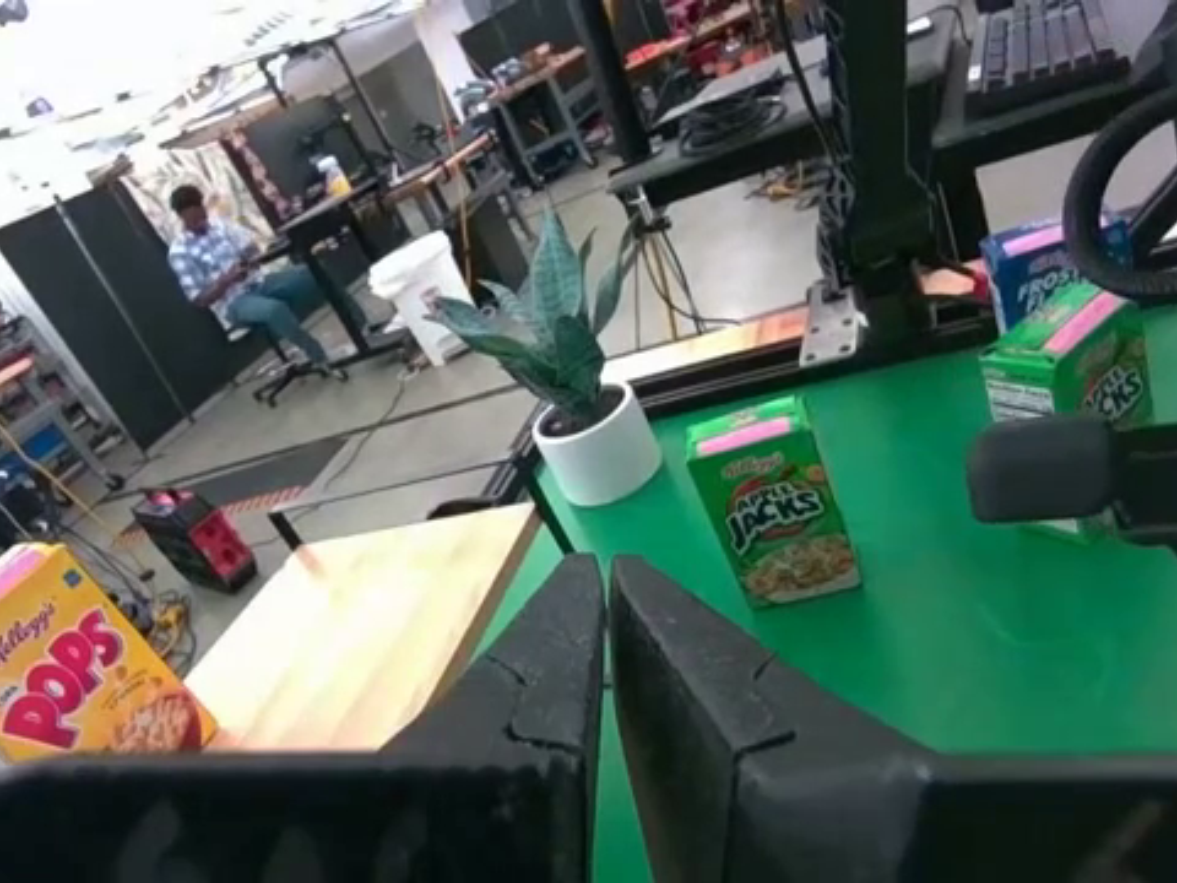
Prompt: Suppose the image is mirrored so that its left and right trade places. Is the yellow cereal box located at (25,670) then on the left or right side?
Response: right

Prompt: Where would you grab the blue cereal box located at (1033,271), its right or left side, to pull it in toward the middle of the image?
Response: left

Prompt: Hooking the yellow cereal box located at (25,670) and towing it rightward across the picture would take it which way, toward the centre or away from the centre?
Response: toward the centre

